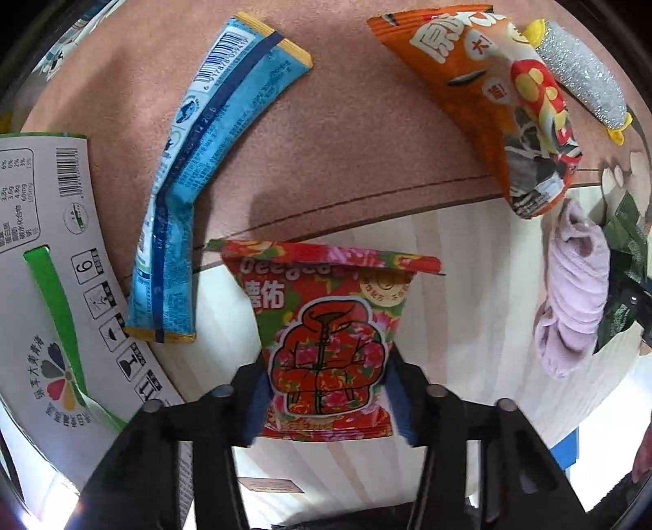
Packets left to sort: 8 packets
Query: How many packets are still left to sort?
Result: There are 8 packets left to sort.
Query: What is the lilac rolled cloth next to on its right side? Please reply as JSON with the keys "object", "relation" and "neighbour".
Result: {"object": "lilac rolled cloth", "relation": "next to", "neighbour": "dark green packet"}
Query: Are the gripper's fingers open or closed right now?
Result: Open, with the fingers apart
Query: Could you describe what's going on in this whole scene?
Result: Several colourful packets and a few small items, including a rolled lilac cloth and a silvery object with yellow ends, are spread over a brownish-pink surface and a pale striped one. Black gripper fingers reach in from the bottom edge around a packet in the middle. A white printed package with a green strip lies at the left.
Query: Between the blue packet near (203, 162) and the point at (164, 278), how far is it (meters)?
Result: About 0.056 meters.
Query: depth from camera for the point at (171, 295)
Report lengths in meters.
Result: Its depth is about 0.106 meters.
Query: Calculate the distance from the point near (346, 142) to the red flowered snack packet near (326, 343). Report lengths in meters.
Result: roughly 0.077 meters
